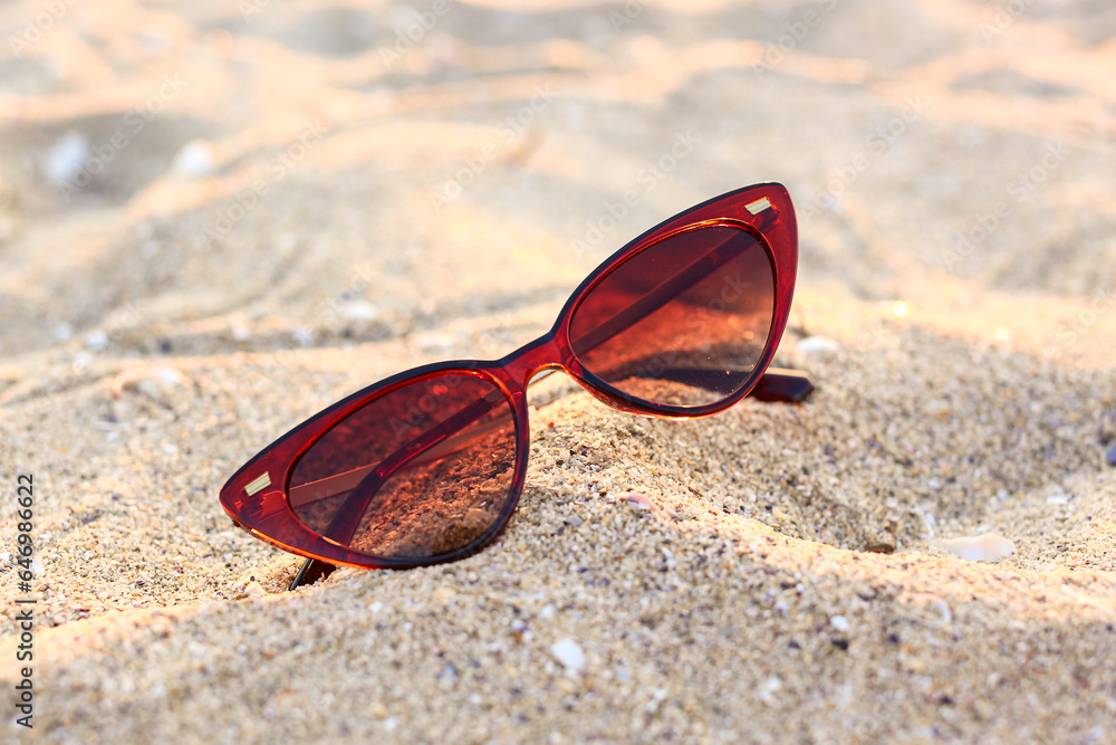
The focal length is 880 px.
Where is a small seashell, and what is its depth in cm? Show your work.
Location: (979, 547)
Edges: (934, 544), (1015, 548)
Apparent size = sqrt((1015 - 934)^2 + (548 - 544)^2) = 81 px
Physical size: about 1.9 cm
Distance from the camera = focal length * physical size / apparent size = 880 * 1.9 / 81 = 20.6 cm
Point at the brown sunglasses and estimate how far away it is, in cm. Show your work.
Location: (475, 411)
Edges: (257, 536), (797, 255)
Apparent size = sqrt((797 - 257)^2 + (536 - 255)^2) = 609 px
Physical size: about 13.8 cm
Distance from the camera = focal length * physical size / apparent size = 880 * 13.8 / 609 = 19.9 cm
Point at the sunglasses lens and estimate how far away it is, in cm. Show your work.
Location: (412, 470)
Edges: (298, 517), (515, 428)
Apparent size = sqrt((515 - 298)^2 + (517 - 428)^2) = 235 px
Physical size: about 5.1 cm
Distance from the camera = focal length * physical size / apparent size = 880 * 5.1 / 235 = 19.1 cm
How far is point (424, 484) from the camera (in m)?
0.195
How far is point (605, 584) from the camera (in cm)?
17.7
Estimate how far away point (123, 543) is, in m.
0.212
